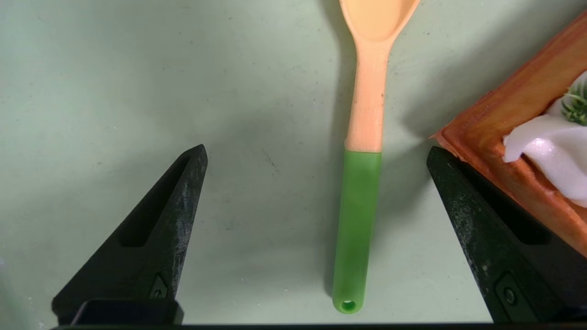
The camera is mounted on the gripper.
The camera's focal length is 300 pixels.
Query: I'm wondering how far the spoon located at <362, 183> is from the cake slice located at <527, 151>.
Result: Approximately 5.5 cm.
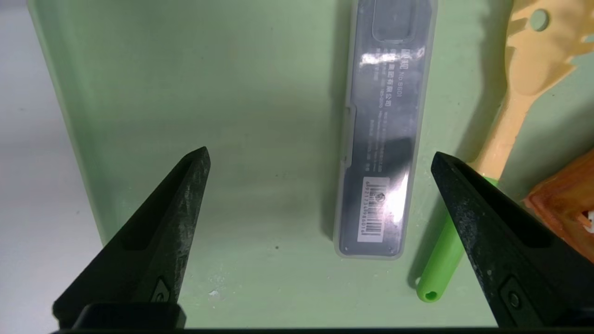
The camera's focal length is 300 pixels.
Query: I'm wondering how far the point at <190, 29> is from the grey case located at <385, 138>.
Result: Approximately 10.6 cm.
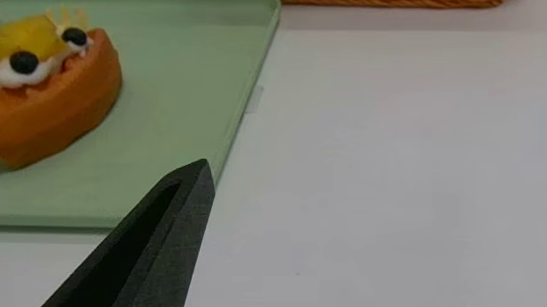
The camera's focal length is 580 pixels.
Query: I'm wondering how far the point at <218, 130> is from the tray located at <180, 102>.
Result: Approximately 4.1 cm.
